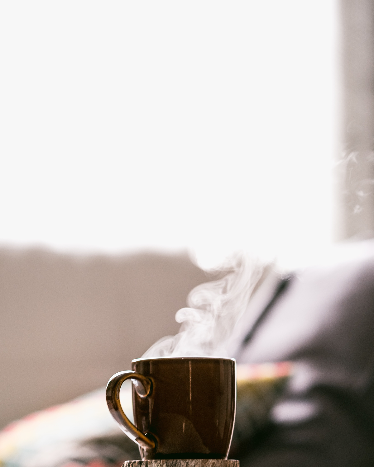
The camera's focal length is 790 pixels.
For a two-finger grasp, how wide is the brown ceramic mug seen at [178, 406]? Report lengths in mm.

113 millimetres.

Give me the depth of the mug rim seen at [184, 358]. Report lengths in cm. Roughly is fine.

70 centimetres.

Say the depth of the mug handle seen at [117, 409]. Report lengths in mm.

670 millimetres.

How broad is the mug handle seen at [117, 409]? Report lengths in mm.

38 millimetres.

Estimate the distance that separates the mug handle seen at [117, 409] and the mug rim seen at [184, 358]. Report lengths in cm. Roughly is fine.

7 centimetres.

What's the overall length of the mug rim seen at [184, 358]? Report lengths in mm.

91 millimetres.

